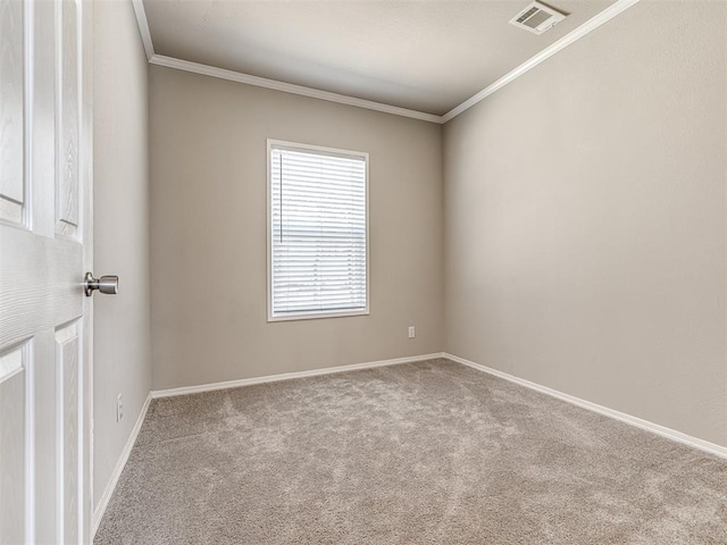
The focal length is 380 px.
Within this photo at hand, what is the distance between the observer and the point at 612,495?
66.2 inches

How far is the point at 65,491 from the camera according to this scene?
0.77m

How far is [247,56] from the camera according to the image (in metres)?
3.00

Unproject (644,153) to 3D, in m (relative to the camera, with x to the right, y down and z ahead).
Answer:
(1.76, -0.74, 2.38)

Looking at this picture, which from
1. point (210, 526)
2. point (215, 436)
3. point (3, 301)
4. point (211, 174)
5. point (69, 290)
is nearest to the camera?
point (3, 301)

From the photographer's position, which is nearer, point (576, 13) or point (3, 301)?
point (3, 301)

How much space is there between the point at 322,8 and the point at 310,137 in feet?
3.91

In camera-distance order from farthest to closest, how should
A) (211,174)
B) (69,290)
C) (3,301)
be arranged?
1. (211,174)
2. (69,290)
3. (3,301)

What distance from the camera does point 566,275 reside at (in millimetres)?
2891

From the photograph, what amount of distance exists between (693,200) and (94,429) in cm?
315

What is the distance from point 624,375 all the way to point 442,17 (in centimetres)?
268

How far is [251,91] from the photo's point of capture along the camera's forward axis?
11.0 ft

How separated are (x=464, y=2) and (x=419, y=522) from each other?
2.90m

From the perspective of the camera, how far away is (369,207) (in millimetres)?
3848

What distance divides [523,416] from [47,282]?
2700mm

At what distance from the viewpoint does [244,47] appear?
9.47 feet

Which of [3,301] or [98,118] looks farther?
[98,118]

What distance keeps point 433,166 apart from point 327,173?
1.24 meters

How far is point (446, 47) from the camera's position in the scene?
2914 millimetres

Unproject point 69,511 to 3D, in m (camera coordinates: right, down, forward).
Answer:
(-0.61, 0.50, 0.79)

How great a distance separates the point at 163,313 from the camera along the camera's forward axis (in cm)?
304

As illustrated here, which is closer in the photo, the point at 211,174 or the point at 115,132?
the point at 115,132

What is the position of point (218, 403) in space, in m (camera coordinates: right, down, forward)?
(-1.08, 0.98, 2.85)
